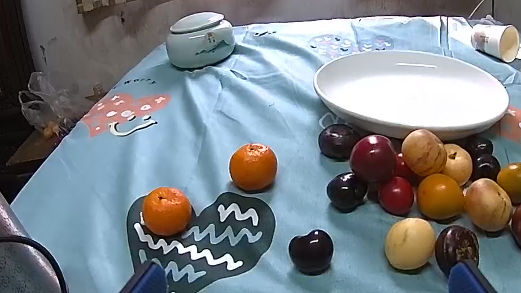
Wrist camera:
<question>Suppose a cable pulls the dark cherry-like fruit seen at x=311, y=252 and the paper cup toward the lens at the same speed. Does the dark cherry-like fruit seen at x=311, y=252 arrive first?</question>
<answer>Yes.</answer>
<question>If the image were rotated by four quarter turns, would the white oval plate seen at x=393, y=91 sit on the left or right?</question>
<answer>Right.</answer>
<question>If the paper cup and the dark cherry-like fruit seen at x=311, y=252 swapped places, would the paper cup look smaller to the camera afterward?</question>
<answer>No.</answer>
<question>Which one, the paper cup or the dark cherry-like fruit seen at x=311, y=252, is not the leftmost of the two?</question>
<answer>The paper cup.</answer>
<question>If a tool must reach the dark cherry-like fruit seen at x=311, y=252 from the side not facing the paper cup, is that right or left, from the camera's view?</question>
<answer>Left.</answer>
